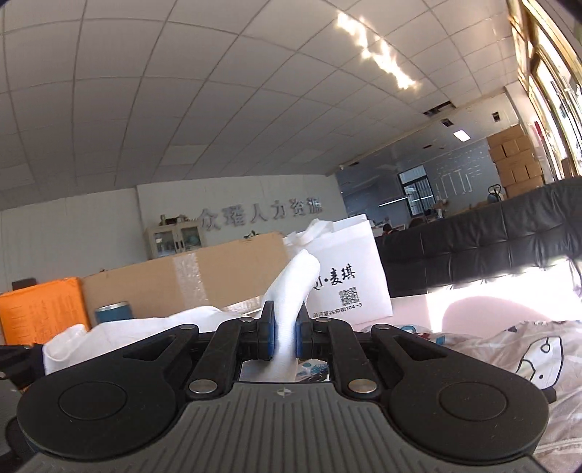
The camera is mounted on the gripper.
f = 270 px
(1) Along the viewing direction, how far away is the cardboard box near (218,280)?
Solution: about 48.4 cm
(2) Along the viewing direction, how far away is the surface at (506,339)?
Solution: about 21.6 cm
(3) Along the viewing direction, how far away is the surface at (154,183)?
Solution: about 380.8 cm
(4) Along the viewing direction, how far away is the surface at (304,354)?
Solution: about 8.7 cm
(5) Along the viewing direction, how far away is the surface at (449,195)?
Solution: about 503.1 cm
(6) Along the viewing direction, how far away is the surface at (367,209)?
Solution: about 587.8 cm
